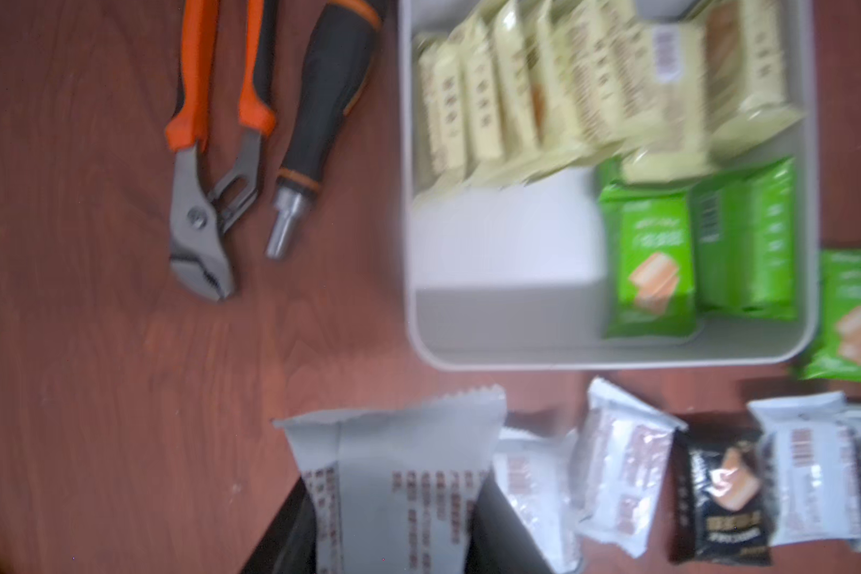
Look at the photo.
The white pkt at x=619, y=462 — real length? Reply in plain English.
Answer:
3.3 inches, roughly.
